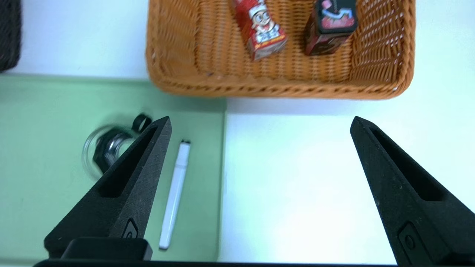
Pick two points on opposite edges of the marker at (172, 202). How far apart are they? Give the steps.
True size ~ 14.9 cm
Endpoints: (163, 249), (186, 140)
Size in pixels = sqrt((186 - 163)**2 + (249 - 140)**2) = 111 px
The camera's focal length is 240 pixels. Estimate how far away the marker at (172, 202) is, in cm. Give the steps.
Distance from the camera = focal length * true size / size in pixels = 240 * 14.9 / 111 = 32.2 cm
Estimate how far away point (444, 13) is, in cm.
35.8
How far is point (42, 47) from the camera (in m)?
0.362
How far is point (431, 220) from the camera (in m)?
0.066
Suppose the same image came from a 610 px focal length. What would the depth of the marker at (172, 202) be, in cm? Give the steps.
Distance from the camera = focal length * true size / size in pixels = 610 * 14.9 / 111 = 81.9 cm
